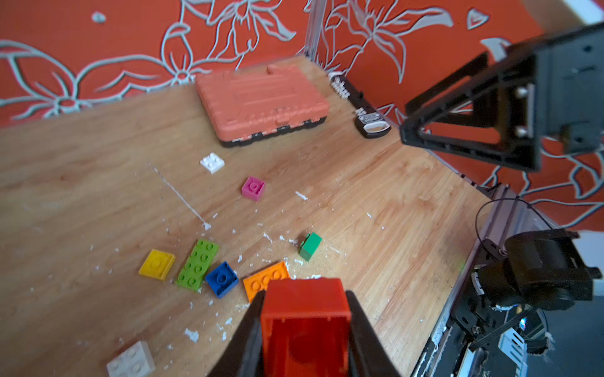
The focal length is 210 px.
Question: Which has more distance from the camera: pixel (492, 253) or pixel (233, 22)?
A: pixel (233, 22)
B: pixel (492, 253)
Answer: A

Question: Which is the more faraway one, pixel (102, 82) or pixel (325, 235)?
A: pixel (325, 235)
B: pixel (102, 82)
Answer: B

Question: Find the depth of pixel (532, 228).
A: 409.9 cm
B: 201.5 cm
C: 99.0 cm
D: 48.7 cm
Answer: D

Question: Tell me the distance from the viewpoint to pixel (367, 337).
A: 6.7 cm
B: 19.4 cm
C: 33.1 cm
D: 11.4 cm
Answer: A

